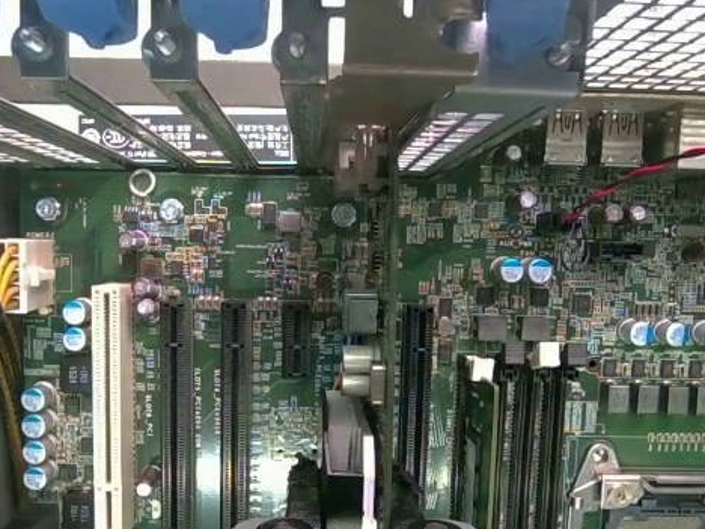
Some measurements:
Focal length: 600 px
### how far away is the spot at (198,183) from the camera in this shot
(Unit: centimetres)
~20.0 centimetres

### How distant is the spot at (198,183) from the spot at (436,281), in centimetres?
~8.8 centimetres

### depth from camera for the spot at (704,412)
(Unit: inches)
~8.3 inches

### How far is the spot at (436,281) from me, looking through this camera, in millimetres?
~206 millimetres

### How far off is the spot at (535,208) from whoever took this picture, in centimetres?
~20.7 centimetres

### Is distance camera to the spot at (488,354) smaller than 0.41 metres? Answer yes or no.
yes

